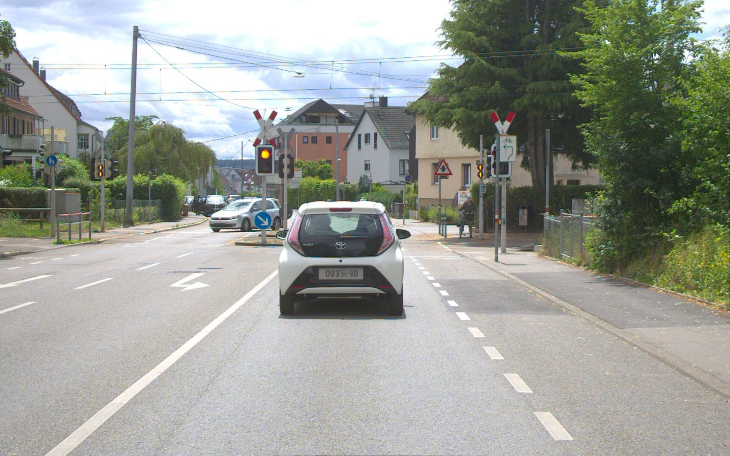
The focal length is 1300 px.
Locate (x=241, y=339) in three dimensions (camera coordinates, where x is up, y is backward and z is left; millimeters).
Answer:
(-1229, -13930, 1294)

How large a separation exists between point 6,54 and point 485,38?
21.8 metres

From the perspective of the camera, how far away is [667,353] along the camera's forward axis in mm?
12792

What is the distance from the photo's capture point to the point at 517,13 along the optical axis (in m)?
53.2

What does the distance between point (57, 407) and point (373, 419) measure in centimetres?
235

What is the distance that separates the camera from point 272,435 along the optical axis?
8.36 metres

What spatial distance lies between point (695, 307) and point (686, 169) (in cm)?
794

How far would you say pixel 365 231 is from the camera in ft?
53.7

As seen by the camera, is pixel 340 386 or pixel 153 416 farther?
pixel 340 386

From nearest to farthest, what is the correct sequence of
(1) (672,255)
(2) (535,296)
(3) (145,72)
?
(2) (535,296), (1) (672,255), (3) (145,72)

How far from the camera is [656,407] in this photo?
31.6ft

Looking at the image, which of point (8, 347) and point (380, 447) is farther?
point (8, 347)

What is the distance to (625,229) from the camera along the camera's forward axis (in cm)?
2520

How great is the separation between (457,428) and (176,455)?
1.98 meters

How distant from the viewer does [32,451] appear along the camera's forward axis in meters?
7.77

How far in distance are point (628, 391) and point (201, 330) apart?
5.89m

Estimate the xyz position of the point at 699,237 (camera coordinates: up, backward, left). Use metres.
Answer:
(-0.24, -22.11, -5.71)

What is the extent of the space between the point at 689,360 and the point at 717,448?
13.6ft

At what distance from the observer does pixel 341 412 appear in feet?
30.2

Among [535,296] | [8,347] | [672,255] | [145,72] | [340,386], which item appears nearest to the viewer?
[340,386]

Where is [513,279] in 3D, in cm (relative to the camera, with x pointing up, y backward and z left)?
(-106, -2462, -286)

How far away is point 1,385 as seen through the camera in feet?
34.3

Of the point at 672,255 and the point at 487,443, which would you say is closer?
the point at 487,443
